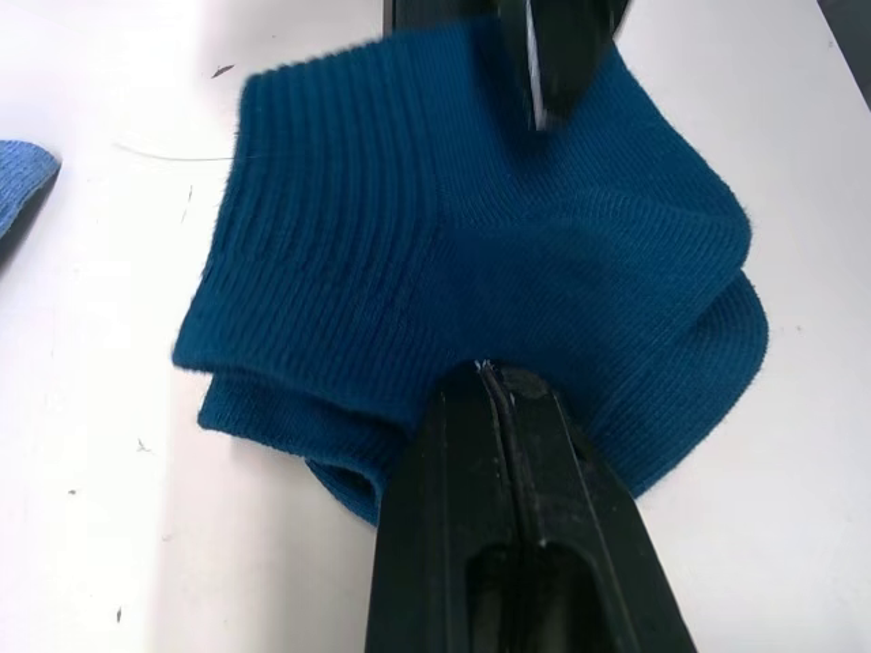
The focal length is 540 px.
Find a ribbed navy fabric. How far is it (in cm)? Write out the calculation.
Location: (406, 234)
Opposite edges: (196, 296), (748, 236)
Apparent size = sqrt((748 - 196)^2 + (296 - 236)^2) = 555 px
Actual size: about 9.4 cm
Depth = focal length * actual size / apparent size = 540 * 9.4 / 555 = 9.1 cm
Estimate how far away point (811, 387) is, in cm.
9.2
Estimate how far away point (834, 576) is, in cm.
8.2
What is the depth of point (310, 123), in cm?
10.0
